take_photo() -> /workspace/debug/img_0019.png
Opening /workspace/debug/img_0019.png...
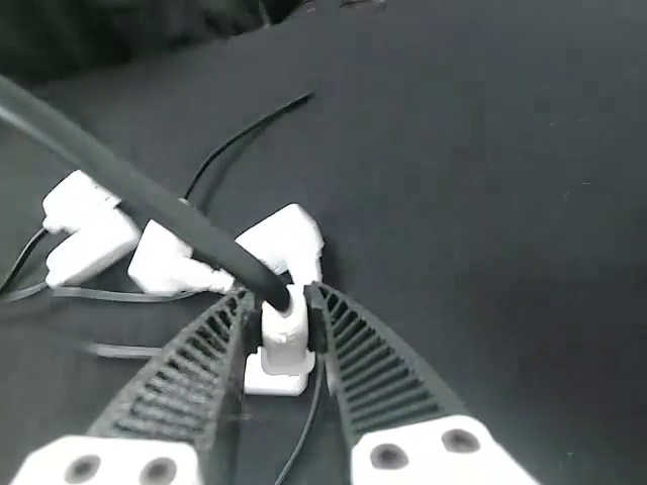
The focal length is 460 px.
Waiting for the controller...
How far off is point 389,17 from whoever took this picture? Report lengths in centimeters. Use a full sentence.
The estimated depth of point 389,17 from the camera is 35.8 cm.
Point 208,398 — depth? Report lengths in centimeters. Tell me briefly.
The camera sees point 208,398 at a depth of 8.8 cm.
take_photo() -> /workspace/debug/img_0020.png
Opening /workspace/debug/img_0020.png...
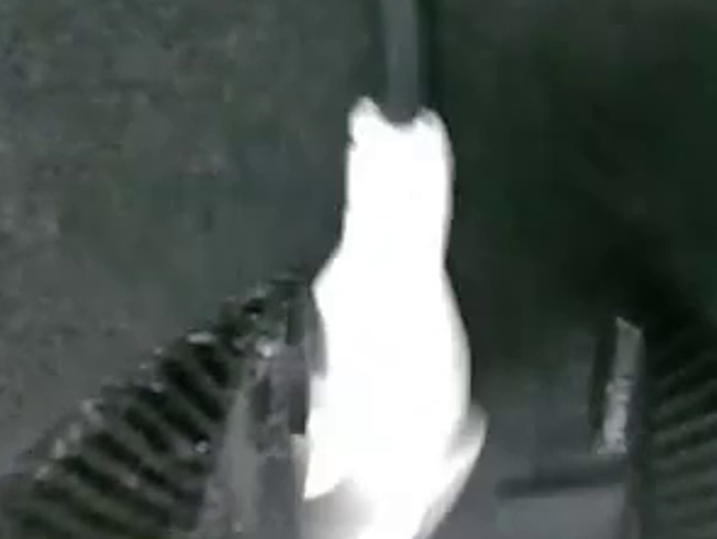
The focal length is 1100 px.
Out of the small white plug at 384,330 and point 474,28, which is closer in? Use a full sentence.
Comparing the small white plug at 384,330 with point 474,28, the nearer to the camera is point 474,28.
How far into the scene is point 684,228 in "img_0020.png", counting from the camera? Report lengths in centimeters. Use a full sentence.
The z-distance from the camera to point 684,228 in "img_0020.png" is 11.4 cm.
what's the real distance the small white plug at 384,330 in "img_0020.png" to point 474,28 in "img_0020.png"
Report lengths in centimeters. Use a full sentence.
A straight line from the small white plug at 384,330 in "img_0020.png" to point 474,28 in "img_0020.png" would be 3.8 cm long.
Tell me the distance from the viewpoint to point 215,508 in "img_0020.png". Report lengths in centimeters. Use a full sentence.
The z-distance from the camera to point 215,508 in "img_0020.png" is 10.0 cm.
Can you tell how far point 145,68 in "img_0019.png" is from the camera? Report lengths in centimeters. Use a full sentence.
The distance between the lens and point 145,68 in "img_0019.png" is 39.8 cm.
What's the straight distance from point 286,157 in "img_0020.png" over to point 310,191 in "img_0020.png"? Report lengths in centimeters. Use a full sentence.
A straight line from point 286,157 in "img_0020.png" to point 310,191 in "img_0020.png" would be 0.5 cm long.
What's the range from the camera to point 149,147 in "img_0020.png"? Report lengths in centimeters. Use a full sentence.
Along the camera's viewing axis, point 149,147 in "img_0020.png" is 10.9 cm out.
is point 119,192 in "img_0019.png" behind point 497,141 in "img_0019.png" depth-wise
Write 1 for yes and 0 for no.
0
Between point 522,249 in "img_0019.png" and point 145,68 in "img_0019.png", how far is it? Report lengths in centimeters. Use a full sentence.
The actual distance between point 145,68 in "img_0019.png" and point 522,249 in "img_0019.png" is close to 33.6 cm.
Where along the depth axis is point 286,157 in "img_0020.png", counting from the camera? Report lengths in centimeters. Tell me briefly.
Point 286,157 in "img_0020.png" sits 10.9 cm from the camera.
